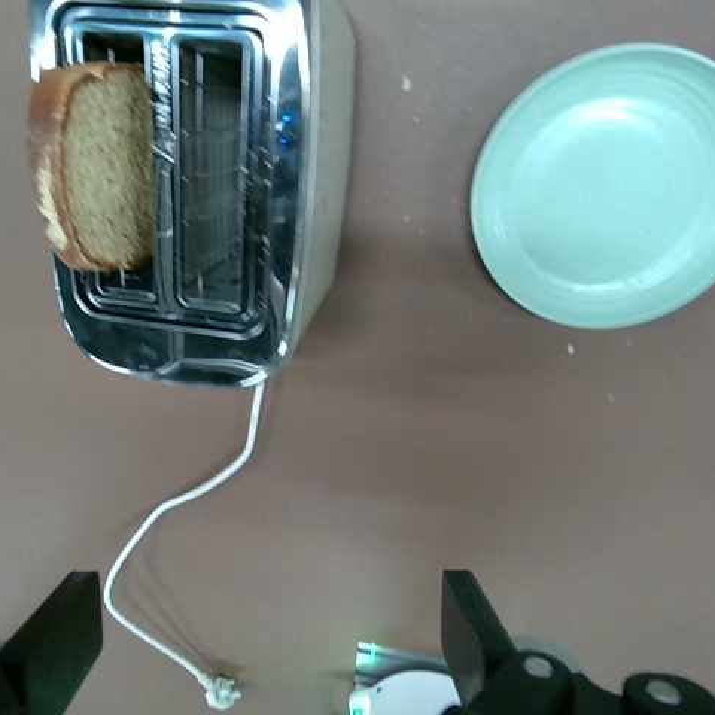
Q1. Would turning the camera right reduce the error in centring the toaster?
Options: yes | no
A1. no

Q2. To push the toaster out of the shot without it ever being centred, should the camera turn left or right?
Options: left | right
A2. right

